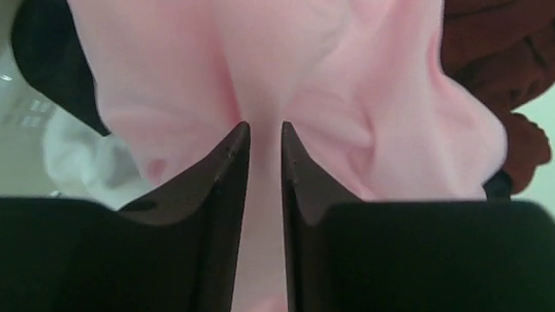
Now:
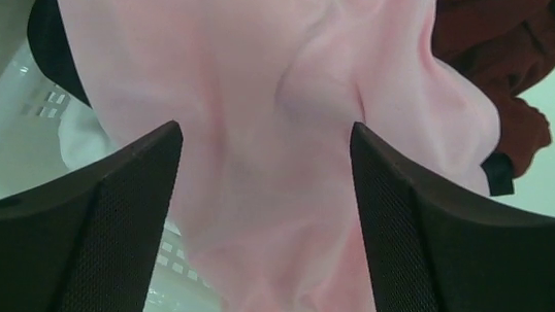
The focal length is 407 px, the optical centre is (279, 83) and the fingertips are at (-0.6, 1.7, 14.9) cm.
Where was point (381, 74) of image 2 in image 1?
[387, 90]
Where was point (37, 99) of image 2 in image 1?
[20, 108]
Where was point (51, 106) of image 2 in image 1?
[34, 115]
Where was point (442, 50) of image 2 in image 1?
[447, 65]
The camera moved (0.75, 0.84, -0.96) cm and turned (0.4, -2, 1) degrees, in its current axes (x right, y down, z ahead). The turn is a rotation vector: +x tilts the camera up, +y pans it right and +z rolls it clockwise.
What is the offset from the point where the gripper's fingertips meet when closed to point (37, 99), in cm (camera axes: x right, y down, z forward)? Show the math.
In image 1: (20, 108)
Lens distortion: small
Without the rotation = (20, 108) rotated by (-0.4, 2, -1) degrees = (40, 115)
Shift in y = 115 − 99 = 16 px
Pixels from centre = 115 − 83 = 32 px
Depth = (focal length × move down − pixels from centre × move ahead) / shift = (407 × 0.84 − 32 × (-0.96)) / 16 = (341.88 − (-30.72)) / 16 = 372.6 / 16 = 23.3 cm
Right of the camera = (x − centre x) × depth / focal length = (37 − 279) × 23.3 / 407 = -13.9 cm
Down from the camera = (y − centre y) × depth / focal length = (99 − 83) × 23.3 / 407 = 0.9 cm
Offset = (right, down, depth) − fingertips = (-13.9, 0.9, 23.3) − (-0.6, 1.7, 14.9) = (-13.3, -0.8, 8.4) cm
If I closed now, would that point be between the fingertips? no
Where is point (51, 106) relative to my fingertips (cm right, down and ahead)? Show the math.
In image 1: (34, 115)
Lens distortion: small
Without the rotation = (34, 115) rotated by (-0.4, 2, -1) degrees = (53, 121)
Shift in y = 121 − 106 = 15 px
Pixels from centre = 121 − 83 = 38 px
Depth = (focal length × move down − pixels from centre × move ahead) / shift = (407 × 0.84 − 38 × (-0.96)) / 15 = (341.88 − (-36.48)) / 15 = 378.36 / 15 = 25.2 cm
Right of the camera ≈ -14.3 cm
Down from the camera ≈ 1.5 cm
Offset = (right, down, depth) − fingertips = (-14.3, 1.5, 25.2) − (-0.6, 1.7, 14.9) = (-13.7, -0.2, 10.3) cm
If I closed now, would that point be between the fingertips? no
